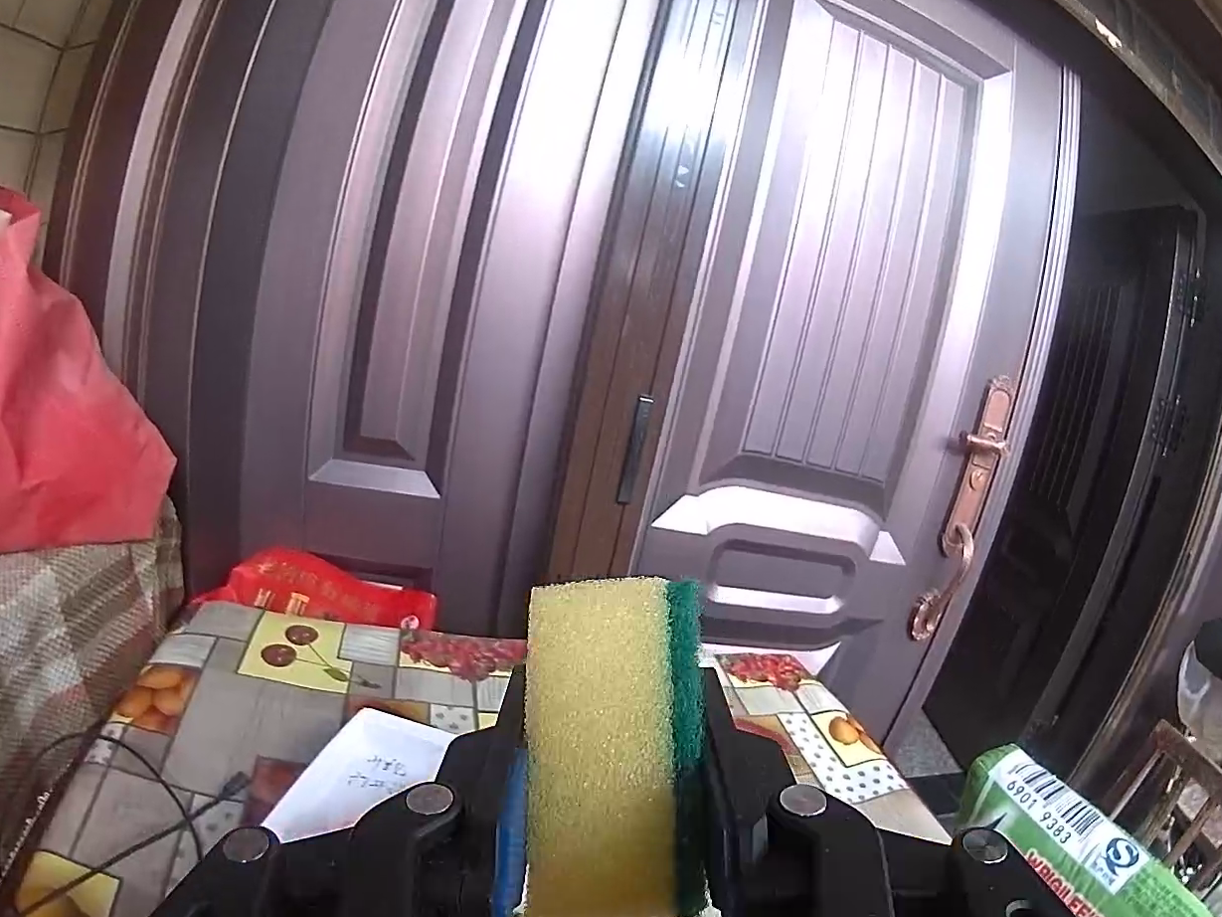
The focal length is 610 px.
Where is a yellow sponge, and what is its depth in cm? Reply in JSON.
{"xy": [599, 695], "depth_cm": 9.4}
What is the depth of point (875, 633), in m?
1.145
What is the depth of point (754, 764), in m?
0.086
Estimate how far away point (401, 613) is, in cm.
90.0
